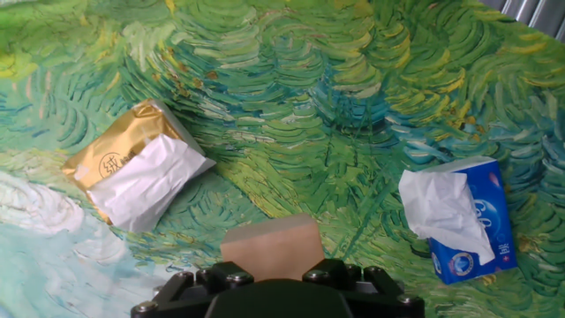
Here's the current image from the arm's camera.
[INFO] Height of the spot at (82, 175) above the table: 2.0 in
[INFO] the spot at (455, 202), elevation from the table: 2.1 in
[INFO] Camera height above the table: 19.8 in
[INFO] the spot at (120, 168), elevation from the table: 2.3 in
